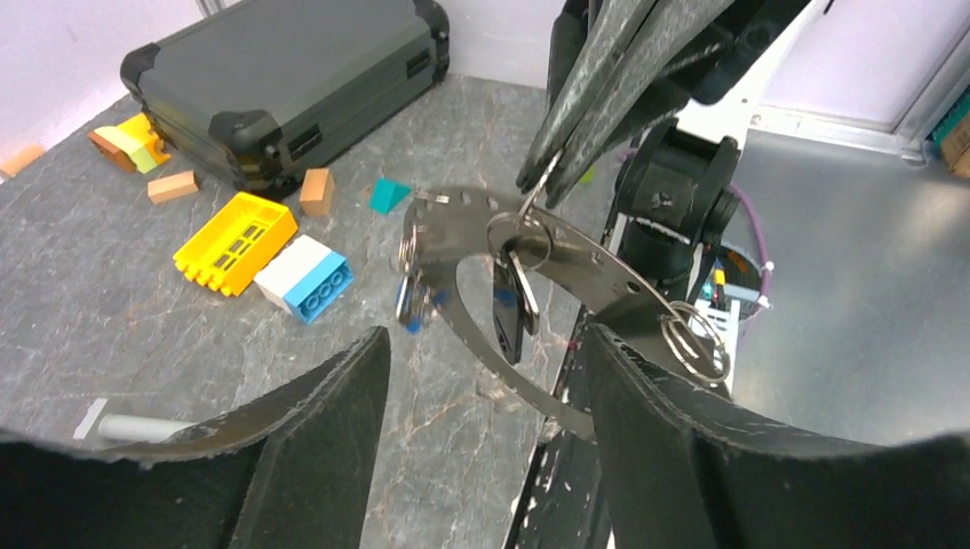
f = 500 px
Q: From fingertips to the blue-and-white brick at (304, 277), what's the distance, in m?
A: Approximately 0.342 m.
